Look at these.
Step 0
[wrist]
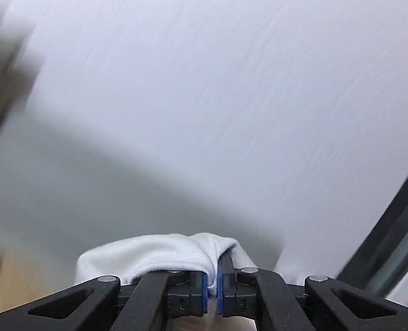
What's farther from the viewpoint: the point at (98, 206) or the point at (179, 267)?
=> The point at (98, 206).
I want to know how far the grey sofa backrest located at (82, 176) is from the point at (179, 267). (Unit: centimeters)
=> 79.5cm.
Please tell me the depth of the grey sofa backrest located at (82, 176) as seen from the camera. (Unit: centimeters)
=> 83.2cm.
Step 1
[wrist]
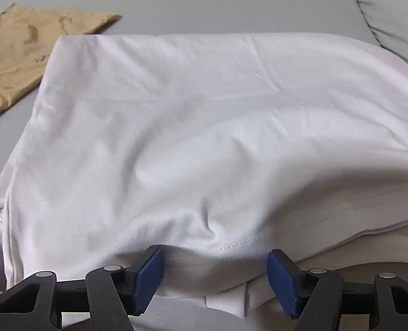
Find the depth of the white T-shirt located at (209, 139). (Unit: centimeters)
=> 20.9cm.
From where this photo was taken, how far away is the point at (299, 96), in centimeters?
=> 25.8cm.
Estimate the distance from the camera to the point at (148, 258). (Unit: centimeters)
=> 12.3cm.
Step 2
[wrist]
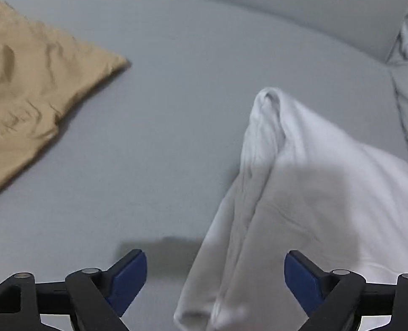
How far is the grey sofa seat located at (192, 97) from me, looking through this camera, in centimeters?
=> 31.1cm.
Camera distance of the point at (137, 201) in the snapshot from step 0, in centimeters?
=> 86.1cm.
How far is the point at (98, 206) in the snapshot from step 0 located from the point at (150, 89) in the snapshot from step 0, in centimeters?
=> 37.8cm.
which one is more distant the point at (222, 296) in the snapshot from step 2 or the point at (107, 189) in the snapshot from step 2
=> The point at (107, 189) in the snapshot from step 2.
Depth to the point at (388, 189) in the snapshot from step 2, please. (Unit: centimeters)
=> 27.2cm.
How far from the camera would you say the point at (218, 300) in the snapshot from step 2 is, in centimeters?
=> 18.0cm.
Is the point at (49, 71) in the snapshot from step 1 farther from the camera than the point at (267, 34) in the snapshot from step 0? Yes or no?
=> No.
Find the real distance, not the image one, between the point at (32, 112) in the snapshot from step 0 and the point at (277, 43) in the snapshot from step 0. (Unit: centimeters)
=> 77.0cm.
